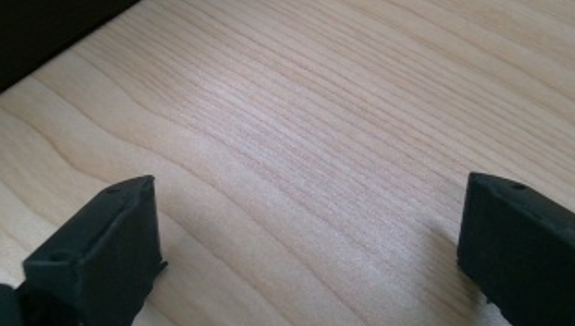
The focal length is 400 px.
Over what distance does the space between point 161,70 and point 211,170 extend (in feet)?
0.14

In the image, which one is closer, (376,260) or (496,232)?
(496,232)

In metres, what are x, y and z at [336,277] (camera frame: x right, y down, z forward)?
(0.012, 0.028, 0.099)

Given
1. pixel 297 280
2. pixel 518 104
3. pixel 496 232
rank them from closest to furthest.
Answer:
pixel 496 232
pixel 297 280
pixel 518 104

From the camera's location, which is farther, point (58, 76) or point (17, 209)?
point (58, 76)

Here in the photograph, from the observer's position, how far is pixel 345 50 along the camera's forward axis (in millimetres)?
138

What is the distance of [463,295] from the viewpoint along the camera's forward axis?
0.10 meters

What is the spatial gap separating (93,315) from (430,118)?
105mm

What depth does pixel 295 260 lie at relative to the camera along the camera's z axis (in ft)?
0.33

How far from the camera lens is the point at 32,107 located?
0.404ft

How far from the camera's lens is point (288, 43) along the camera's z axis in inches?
5.47

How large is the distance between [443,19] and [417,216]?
80mm

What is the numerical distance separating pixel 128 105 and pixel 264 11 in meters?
0.06

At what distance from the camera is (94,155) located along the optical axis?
0.12 m

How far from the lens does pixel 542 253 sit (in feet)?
0.22

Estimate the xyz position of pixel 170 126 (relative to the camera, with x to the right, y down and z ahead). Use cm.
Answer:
(-3.5, -1.1, 12.0)

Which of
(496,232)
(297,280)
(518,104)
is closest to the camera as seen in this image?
(496,232)

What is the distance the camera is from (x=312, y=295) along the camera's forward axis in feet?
0.32

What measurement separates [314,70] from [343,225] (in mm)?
55

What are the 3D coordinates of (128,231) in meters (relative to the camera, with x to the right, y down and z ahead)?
(-0.029, 0.012, 0.072)

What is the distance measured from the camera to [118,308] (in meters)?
0.07

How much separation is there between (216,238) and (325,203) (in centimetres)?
3.0

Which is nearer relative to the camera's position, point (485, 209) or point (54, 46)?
point (485, 209)
